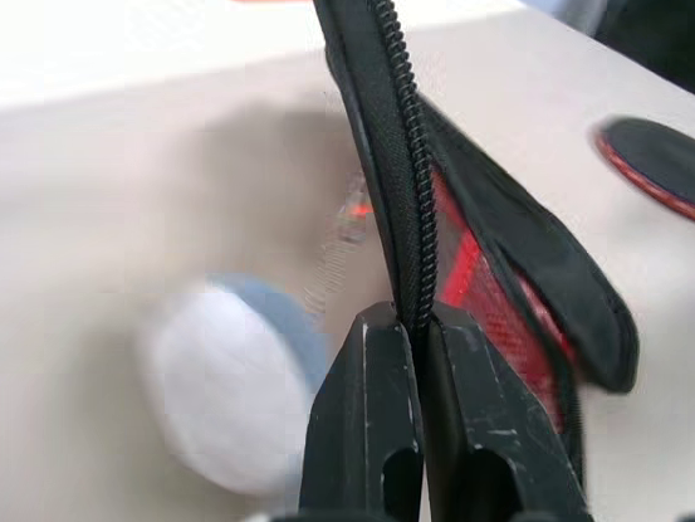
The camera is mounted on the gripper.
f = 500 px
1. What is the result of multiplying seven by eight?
Seven multiplied by eight equals fifty-six.
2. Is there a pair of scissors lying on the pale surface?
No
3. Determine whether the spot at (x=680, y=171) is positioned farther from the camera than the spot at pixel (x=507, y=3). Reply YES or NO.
NO
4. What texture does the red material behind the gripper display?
The red material has a fine, mesh-like texture.
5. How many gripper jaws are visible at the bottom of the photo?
Two jaws
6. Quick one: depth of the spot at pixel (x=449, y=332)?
7.8 cm
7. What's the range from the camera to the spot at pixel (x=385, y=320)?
8.3 cm
